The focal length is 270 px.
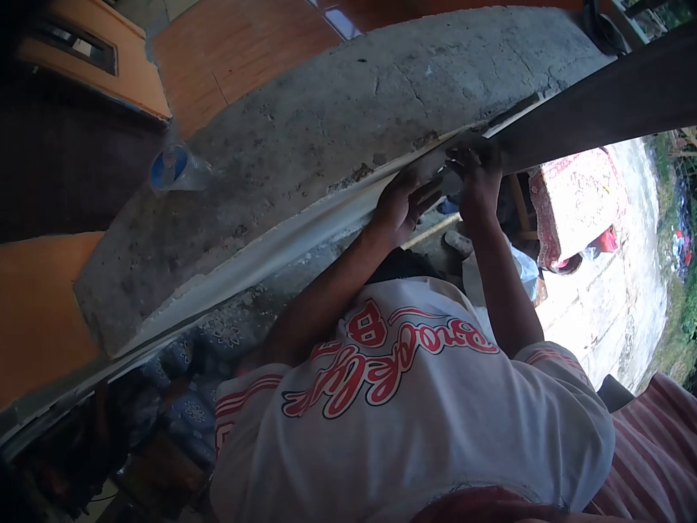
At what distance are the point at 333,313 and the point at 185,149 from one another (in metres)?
0.319

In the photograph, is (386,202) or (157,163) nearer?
(157,163)

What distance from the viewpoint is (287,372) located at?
31.2 cm

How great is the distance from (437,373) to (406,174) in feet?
1.076

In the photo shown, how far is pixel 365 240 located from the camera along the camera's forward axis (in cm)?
41.2

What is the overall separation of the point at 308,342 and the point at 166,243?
0.947 feet

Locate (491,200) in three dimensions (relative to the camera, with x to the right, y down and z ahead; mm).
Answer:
(206, -90, 342)

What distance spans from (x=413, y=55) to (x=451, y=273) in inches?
49.96

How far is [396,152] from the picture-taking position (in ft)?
1.132

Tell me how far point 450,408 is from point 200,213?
1.341ft

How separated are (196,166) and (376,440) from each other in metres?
0.412

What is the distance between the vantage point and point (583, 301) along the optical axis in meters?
1.481

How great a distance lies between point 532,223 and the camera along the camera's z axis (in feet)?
3.859

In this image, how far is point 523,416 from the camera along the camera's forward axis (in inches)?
6.42

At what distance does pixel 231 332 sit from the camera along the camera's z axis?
1.584 m

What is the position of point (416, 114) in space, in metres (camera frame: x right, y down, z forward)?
(0.094, -0.211, 0.334)

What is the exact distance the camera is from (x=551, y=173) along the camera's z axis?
3.023ft

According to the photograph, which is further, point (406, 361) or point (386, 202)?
point (386, 202)

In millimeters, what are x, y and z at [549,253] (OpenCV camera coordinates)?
(952, -45, 1016)

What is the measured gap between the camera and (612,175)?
967 mm
